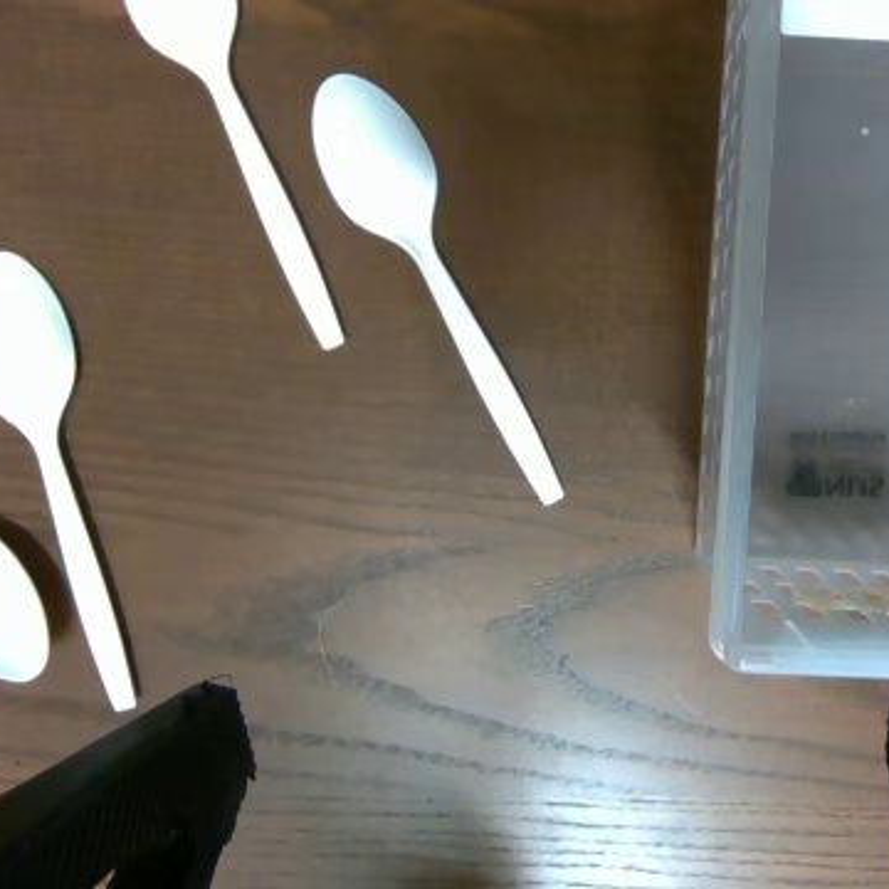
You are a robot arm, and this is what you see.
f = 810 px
Query: the white spoon @ (374, 159) relative to the jaws, all three axes please
(Unit: centimeters) Reply in plain English.
Result: Move 6.5 centimetres left, 3.9 centimetres up and 22.5 centimetres forward.
